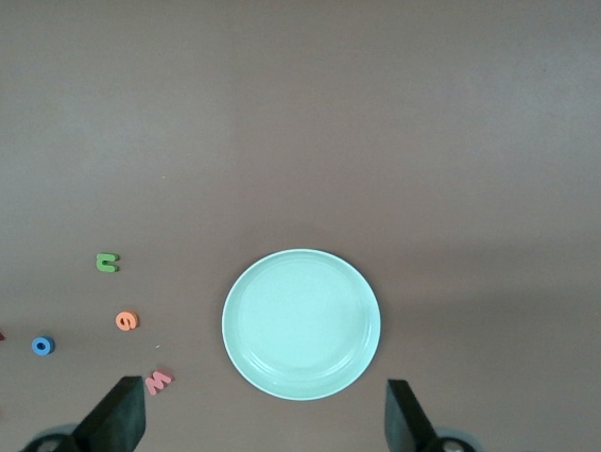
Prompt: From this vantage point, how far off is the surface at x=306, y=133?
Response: about 507 mm

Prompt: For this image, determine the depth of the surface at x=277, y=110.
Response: about 504 mm

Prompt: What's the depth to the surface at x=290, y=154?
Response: about 510 mm

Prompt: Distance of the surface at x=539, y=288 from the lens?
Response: about 529 mm

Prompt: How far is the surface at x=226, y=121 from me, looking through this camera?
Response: about 506 mm

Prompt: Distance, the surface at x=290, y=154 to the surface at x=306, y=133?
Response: about 32 mm

